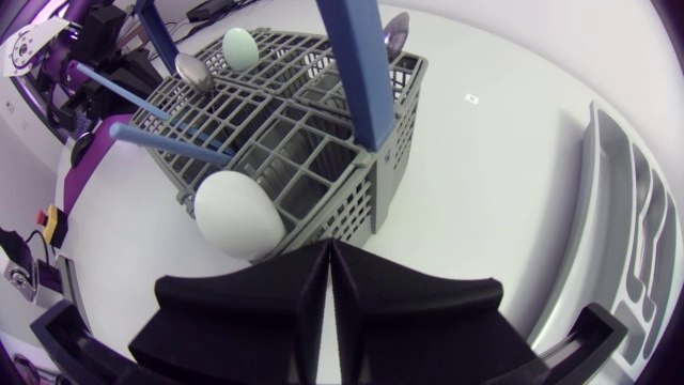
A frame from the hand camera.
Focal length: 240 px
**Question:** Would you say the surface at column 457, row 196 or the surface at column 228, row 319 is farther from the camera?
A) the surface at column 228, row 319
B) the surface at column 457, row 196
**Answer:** B

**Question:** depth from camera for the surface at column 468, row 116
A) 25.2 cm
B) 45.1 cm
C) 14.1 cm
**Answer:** A

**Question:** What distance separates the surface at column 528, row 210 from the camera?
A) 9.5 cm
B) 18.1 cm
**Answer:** B

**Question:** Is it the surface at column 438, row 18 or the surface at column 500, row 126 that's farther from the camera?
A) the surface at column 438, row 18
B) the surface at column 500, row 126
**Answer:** A

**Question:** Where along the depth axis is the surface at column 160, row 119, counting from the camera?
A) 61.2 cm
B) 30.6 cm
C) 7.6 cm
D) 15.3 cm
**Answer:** D

